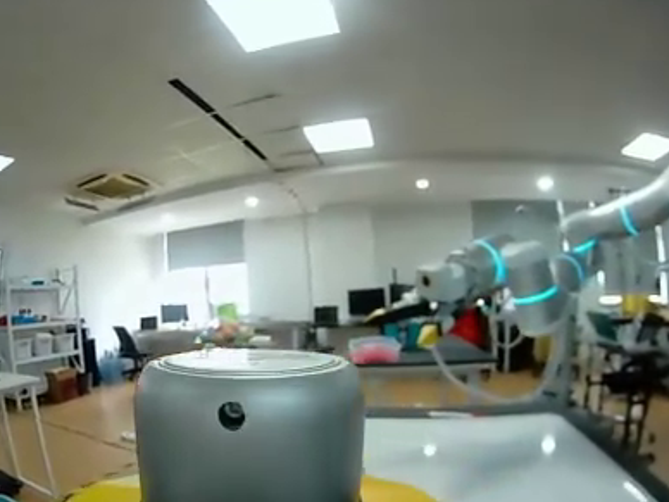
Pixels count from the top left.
For this image, determine the depth of the spot at <75, 389>.
Answer: 10.9 ft.
As seen in the photo, which lies farther from the camera: the spot at <93, 240> or the spot at <4, 233>?
Answer: The spot at <93, 240>.
which of the spot at <343, 12> and the spot at <137, 150> does the camera see from farther away
Answer: The spot at <137, 150>.
Find the distance between the spot at <376, 345> and the camera.
Answer: 5.7 ft.
Please report the distance between the lens and the spot at <175, 149>.
Answer: 10.8 ft.
